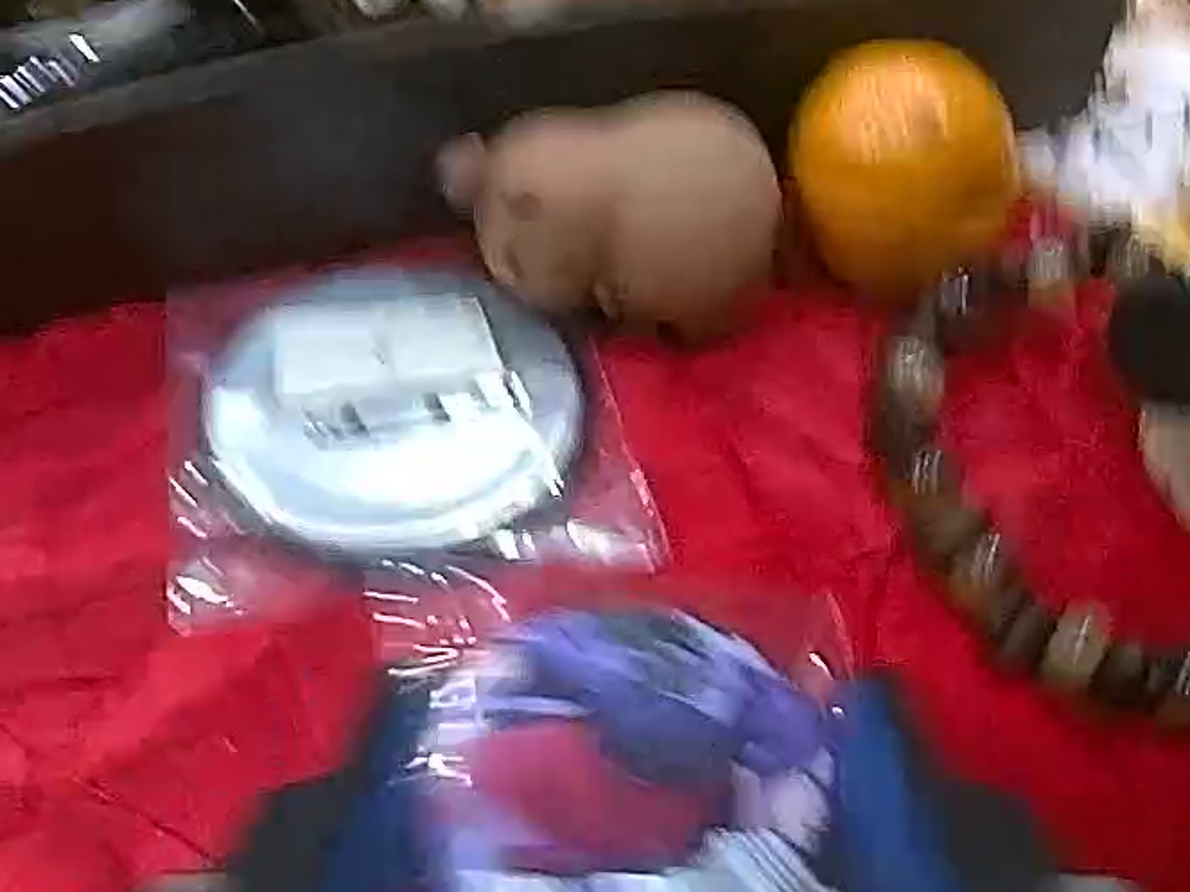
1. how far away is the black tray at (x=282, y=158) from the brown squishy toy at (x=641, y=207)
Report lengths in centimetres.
Estimated: 5.5 centimetres.
